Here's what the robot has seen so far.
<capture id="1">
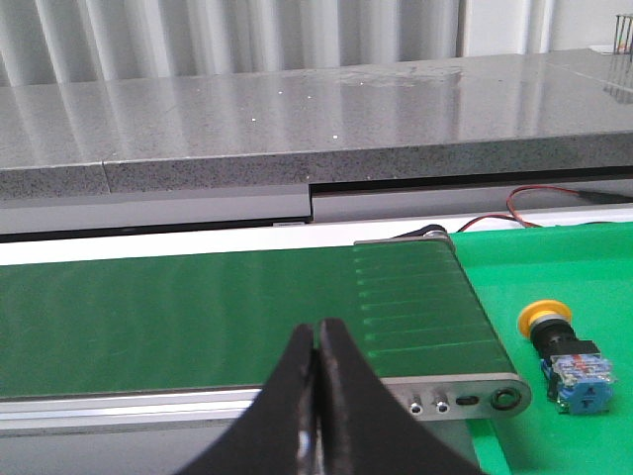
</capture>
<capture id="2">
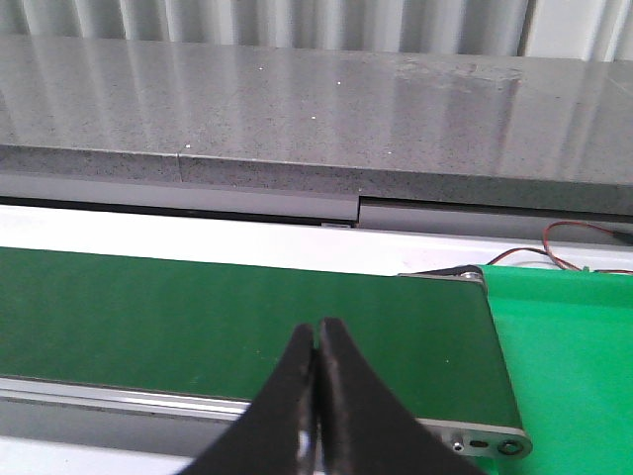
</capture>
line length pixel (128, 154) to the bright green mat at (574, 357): 53.6 cm
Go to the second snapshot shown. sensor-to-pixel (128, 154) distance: 60.5 cm
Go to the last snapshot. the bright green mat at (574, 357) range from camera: 45.3 cm
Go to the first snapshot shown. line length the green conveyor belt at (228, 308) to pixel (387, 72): 77.4 cm
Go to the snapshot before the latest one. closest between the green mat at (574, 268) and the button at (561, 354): the button
